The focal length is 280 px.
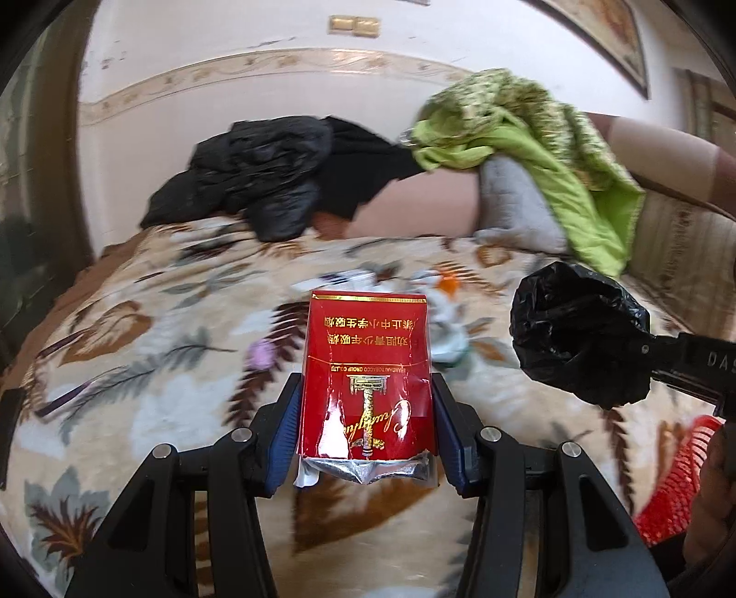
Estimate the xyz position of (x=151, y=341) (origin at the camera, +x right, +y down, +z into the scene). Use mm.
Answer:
(-266, 43, 273)

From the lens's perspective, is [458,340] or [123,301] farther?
[123,301]

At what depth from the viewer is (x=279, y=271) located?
0.452 m

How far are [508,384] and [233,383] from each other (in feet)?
0.905

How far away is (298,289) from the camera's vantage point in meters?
0.343

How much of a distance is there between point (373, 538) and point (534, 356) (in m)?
0.151

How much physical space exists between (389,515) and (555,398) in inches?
8.16

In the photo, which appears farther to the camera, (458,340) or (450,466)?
(458,340)

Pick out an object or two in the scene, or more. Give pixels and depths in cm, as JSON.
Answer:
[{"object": "bed", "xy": [151, 293], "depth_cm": 35.7}]

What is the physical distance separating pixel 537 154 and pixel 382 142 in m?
0.461

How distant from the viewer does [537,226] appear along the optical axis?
1.976 ft

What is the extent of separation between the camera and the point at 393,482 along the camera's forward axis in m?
0.171

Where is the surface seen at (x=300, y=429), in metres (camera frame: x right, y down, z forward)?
(-0.025, 0.046, 0.096)

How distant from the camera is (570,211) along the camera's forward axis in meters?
0.602

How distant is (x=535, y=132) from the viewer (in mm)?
661

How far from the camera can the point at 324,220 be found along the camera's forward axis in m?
0.663

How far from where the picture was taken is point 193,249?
492 millimetres

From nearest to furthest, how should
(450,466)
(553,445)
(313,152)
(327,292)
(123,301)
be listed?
(450,466), (327,292), (553,445), (123,301), (313,152)
